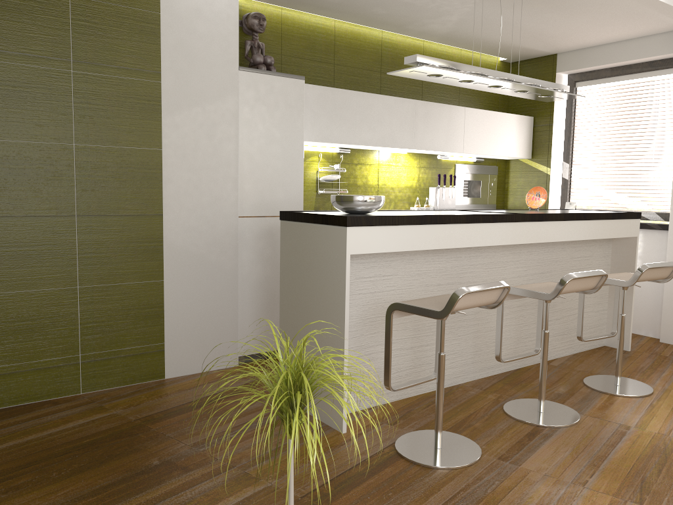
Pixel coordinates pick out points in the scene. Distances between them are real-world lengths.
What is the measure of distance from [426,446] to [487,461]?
11.8 inches

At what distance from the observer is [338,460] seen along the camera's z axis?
274 cm

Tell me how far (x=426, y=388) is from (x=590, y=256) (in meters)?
1.94

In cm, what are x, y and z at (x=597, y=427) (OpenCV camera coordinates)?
(143, 96, 319)

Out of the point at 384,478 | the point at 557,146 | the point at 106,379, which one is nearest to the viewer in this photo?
the point at 384,478

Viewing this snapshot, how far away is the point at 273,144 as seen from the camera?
416cm

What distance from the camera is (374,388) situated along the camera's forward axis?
3.42 metres

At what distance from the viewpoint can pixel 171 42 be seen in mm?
3662

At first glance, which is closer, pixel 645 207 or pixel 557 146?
pixel 645 207

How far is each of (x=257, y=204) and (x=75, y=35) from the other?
152cm

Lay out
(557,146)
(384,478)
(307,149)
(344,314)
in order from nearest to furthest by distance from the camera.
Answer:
(384,478) < (344,314) < (307,149) < (557,146)

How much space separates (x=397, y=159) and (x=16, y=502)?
13.5ft

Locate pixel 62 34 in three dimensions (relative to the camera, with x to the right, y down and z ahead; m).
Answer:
(-1.55, -1.23, 3.29)

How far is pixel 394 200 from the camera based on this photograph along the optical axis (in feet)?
18.1

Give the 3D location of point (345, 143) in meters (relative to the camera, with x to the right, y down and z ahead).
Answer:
(0.07, -0.88, 4.70)

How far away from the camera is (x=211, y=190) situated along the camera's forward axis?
3916 mm

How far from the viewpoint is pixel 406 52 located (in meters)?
5.42

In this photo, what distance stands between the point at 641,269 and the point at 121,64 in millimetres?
3358

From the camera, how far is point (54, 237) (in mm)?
3369

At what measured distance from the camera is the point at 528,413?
3332mm

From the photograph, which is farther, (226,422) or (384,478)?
(226,422)

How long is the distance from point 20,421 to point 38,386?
31cm

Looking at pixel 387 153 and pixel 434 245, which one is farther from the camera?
pixel 387 153
